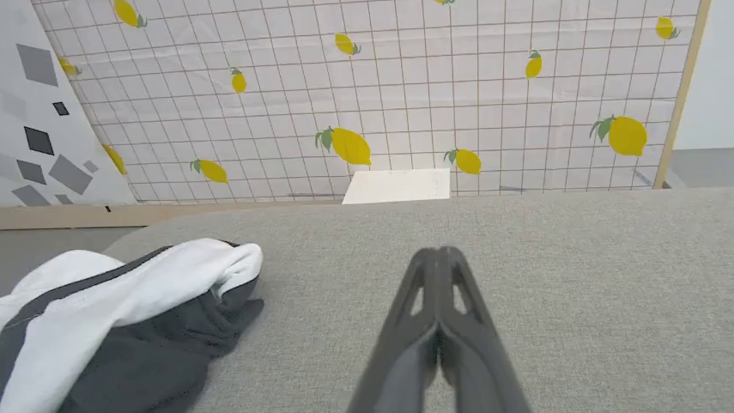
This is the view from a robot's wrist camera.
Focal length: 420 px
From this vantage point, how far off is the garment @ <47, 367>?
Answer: 0.23 meters.
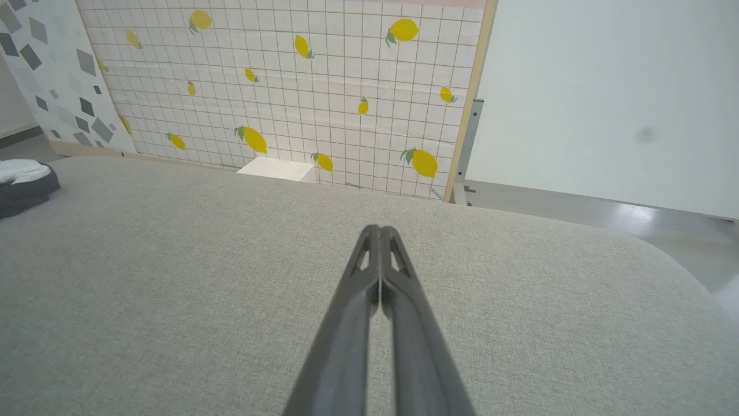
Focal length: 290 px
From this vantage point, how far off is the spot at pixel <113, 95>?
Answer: 1.02 meters.
